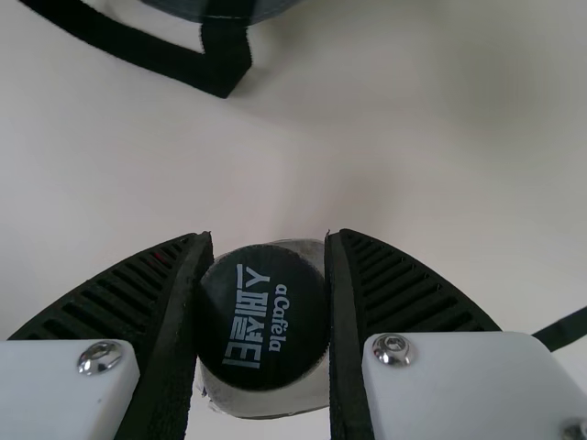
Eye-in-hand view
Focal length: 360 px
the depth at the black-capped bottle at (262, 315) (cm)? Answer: 9.2
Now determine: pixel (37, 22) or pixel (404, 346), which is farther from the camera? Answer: pixel (37, 22)
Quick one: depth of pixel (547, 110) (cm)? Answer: 26.6
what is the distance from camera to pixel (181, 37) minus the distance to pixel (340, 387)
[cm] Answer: 19.5
